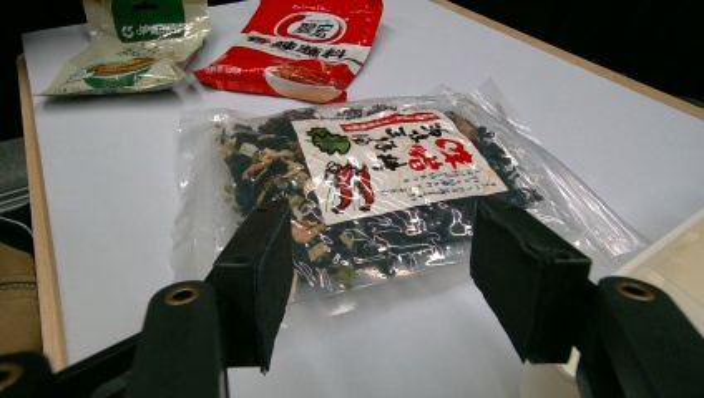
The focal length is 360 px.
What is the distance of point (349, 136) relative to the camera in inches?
9.99

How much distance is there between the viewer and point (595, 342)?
2.54 inches

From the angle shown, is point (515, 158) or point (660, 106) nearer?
point (515, 158)

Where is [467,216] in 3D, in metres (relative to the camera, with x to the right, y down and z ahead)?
(0.068, 0.010, 0.212)

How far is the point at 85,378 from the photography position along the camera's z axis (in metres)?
0.059

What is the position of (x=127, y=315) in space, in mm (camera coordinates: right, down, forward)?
(-115, 60, 184)

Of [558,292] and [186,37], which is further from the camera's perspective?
[186,37]

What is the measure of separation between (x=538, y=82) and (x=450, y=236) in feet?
0.863

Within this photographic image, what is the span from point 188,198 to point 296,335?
0.385 ft

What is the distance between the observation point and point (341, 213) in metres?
0.204

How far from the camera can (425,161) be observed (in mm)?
239

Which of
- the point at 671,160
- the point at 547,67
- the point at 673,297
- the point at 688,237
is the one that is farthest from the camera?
the point at 547,67

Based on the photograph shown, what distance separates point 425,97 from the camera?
0.311 meters

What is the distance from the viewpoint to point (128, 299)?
0.190 metres

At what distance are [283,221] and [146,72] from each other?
0.306m

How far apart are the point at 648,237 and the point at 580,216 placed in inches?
1.77

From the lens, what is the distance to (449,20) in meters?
0.490

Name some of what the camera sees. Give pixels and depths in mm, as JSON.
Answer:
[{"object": "seaweed bag", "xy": [364, 191], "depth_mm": 215}]
